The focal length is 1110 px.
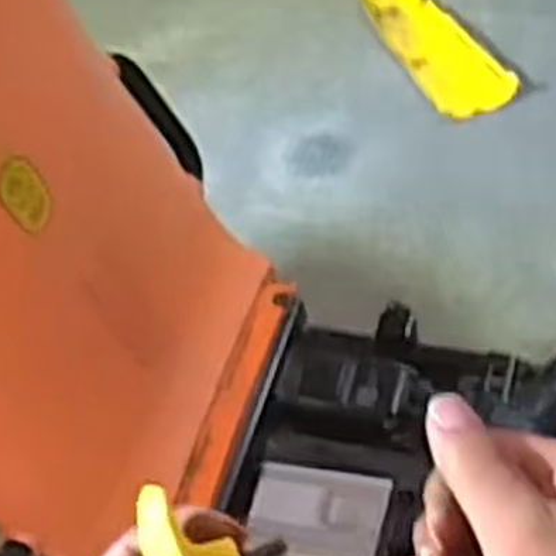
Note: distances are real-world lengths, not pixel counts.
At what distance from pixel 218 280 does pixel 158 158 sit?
0.102 meters

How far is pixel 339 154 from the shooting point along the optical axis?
4.613 ft

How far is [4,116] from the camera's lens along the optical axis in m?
0.618

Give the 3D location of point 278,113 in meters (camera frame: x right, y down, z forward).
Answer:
(0.001, -0.217, 1.458)

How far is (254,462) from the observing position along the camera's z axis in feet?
2.600

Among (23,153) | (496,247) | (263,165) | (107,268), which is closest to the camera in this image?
(23,153)

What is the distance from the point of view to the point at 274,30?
64.29 inches

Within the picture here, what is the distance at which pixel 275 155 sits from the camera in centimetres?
139.6

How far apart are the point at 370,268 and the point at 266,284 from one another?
15.16 inches

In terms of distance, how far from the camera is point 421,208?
1325 millimetres

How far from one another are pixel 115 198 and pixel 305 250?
56.6cm

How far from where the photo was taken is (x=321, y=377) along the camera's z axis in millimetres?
834

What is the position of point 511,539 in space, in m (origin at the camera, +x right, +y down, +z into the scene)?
(0.071, 0.079, 0.335)

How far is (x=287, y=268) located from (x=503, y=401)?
1.645 ft

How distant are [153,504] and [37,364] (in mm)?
341

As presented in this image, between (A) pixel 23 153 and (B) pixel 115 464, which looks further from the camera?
(B) pixel 115 464

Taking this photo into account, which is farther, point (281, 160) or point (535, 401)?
point (281, 160)

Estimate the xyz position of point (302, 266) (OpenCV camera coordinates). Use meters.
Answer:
(0.028, -0.014, 1.246)

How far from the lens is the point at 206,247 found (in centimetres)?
81.7

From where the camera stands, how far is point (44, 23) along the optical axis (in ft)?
2.138

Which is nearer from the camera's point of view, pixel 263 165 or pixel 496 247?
pixel 496 247

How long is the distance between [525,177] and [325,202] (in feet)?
0.818

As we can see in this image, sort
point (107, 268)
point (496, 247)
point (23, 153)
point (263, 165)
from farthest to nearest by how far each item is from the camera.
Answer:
point (263, 165)
point (496, 247)
point (107, 268)
point (23, 153)
